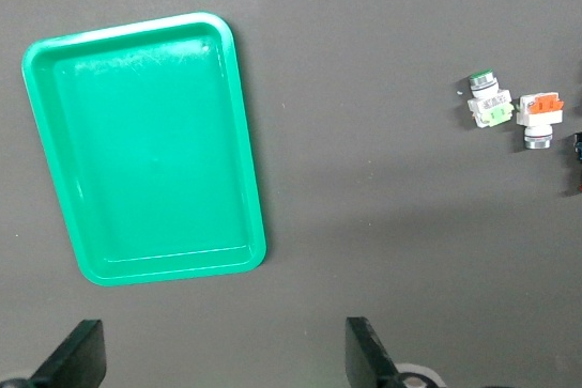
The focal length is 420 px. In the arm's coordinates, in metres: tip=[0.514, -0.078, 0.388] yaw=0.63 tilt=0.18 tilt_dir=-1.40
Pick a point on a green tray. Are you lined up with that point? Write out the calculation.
Green tray: pixel (138, 109)
Going straight down, the gripper lands at: (268, 162)
Offset right in the image ≈ -0.168 m
Offset up in the image ≈ 0.072 m
Image right, in the arm's axes = (cos(yaw), sin(yaw)) = (cos(0.63), sin(0.63)) = (0.808, 0.589)
Image up, in the arm's axes = (-sin(yaw), cos(yaw)) = (-0.589, 0.808)
Move = offset right × image right + offset up × image up = -0.168 × (0.808, 0.589) + 0.072 × (-0.589, 0.808) = (-0.178, -0.041) m
Target = tip + move = (0.514, -0.078) + (-0.178, -0.041) = (0.336, -0.119) m
Distance to move = √((-0.178)² + (-0.041)²) = 0.183 m
Lined up (within 0.02 m)? 0.183 ≥ 0.02, so no
